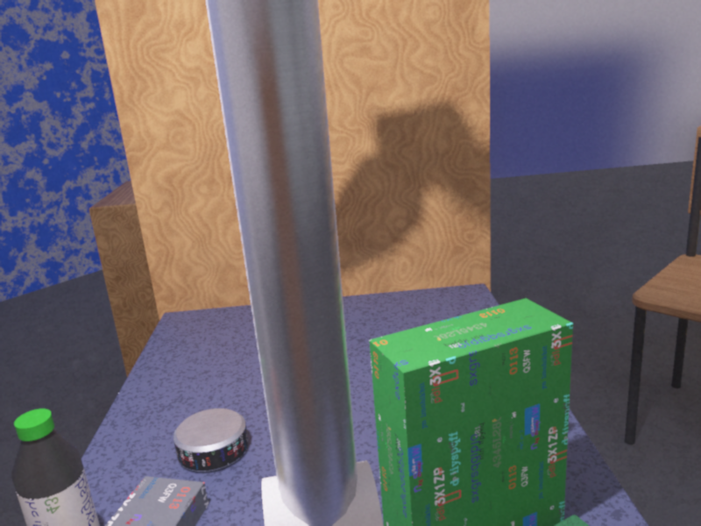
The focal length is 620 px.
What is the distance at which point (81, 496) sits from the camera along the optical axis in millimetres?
577

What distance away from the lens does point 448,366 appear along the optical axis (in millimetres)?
486

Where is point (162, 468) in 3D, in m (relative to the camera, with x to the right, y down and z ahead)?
(-0.220, 0.241, 0.731)

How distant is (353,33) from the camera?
1.02 m

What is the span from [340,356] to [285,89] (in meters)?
0.13

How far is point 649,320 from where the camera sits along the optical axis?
252.0 cm

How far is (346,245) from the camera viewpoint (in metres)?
1.14

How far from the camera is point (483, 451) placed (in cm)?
52.7

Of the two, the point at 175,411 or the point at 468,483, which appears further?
the point at 175,411

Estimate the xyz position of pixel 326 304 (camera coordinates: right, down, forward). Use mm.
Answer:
(-11, 19, 290)

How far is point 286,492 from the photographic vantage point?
0.34 m

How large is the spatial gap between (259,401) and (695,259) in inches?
61.24

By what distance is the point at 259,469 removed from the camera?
715mm

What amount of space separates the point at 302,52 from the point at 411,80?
84.1 centimetres

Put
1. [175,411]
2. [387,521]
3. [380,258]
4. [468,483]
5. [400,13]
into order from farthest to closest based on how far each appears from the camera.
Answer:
[380,258] > [400,13] > [175,411] > [387,521] > [468,483]

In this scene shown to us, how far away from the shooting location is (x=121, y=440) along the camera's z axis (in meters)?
0.79

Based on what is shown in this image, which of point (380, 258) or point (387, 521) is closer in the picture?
point (387, 521)

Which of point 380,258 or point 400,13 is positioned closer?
point 400,13

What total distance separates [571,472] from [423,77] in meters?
0.67

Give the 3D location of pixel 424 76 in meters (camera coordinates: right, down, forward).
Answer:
(0.124, -0.312, 1.047)

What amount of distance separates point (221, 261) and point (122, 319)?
0.88 m

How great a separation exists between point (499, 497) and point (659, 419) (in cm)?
160.1

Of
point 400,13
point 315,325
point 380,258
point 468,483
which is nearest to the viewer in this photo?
point 315,325
